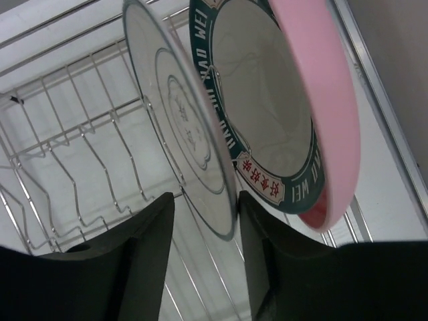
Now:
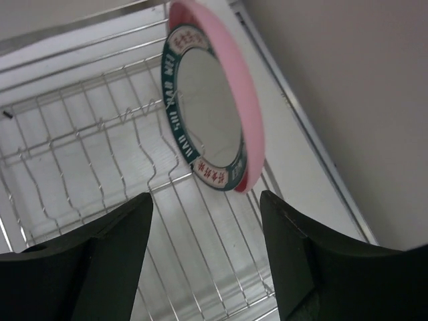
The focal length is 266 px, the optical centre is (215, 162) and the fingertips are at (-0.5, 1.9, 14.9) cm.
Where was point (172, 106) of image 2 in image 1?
[208, 81]
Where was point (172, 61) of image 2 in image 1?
[204, 18]
